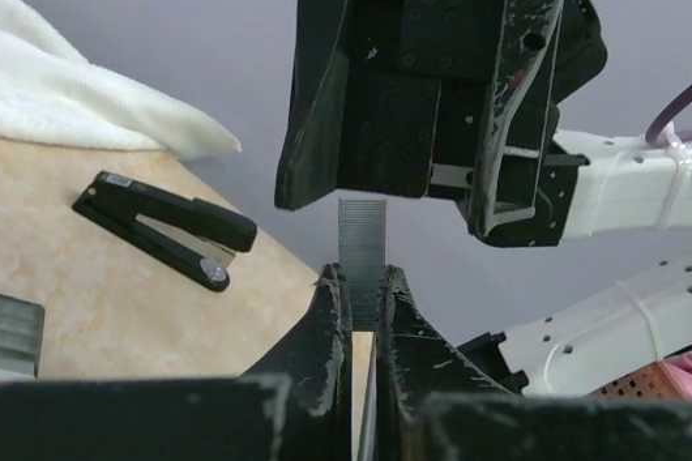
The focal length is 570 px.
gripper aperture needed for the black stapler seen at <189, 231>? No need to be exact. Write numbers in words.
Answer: Fifty-nine millimetres.
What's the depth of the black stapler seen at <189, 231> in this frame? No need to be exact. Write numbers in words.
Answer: Five hundred three millimetres.
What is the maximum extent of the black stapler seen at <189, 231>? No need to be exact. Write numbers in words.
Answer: One hundred thirty-six millimetres.
